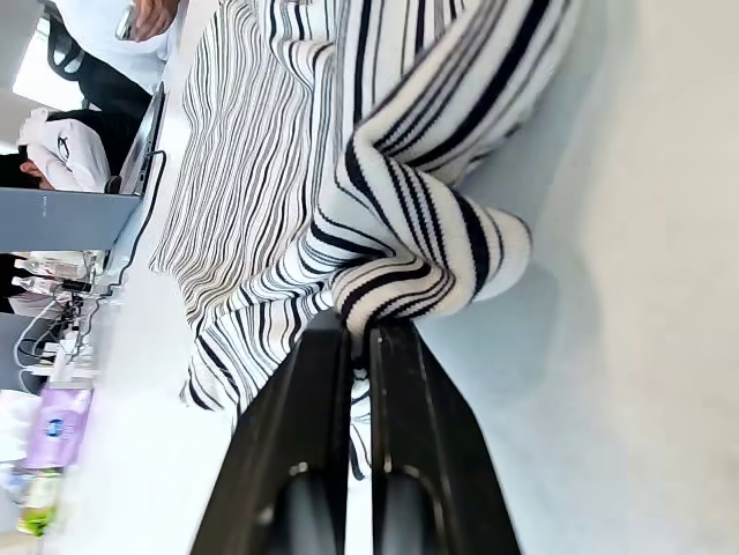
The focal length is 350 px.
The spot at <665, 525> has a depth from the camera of 7cm.
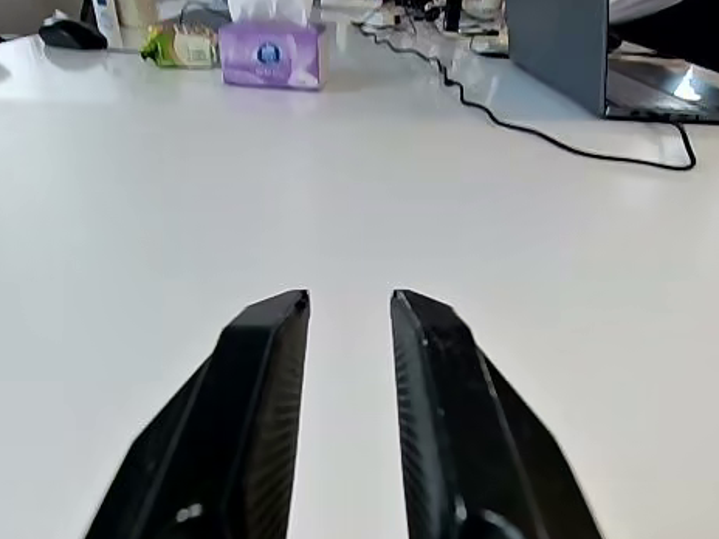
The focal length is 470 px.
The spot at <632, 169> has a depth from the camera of 38cm.
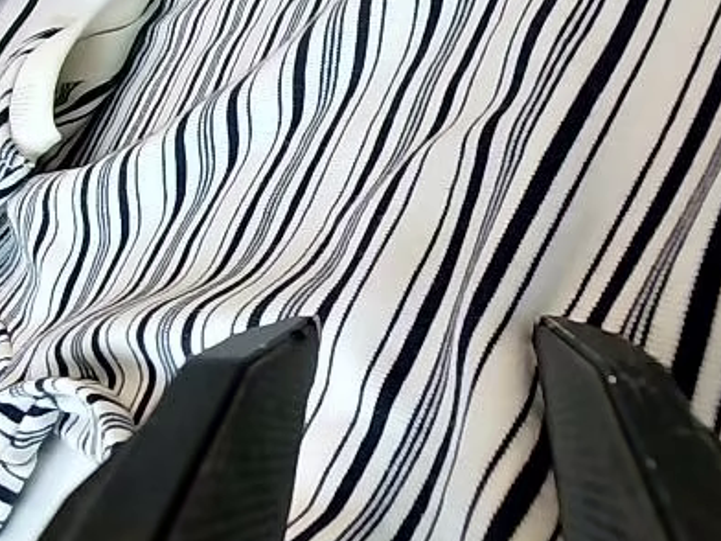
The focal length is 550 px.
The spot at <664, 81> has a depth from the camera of 11cm.
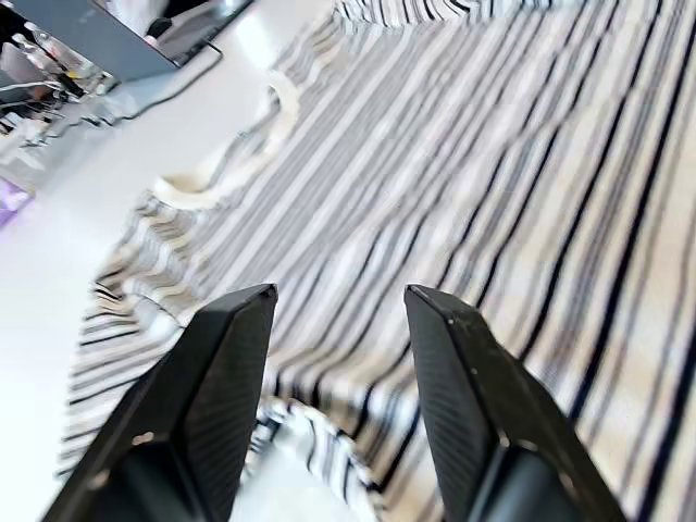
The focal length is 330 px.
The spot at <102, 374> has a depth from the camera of 21cm.
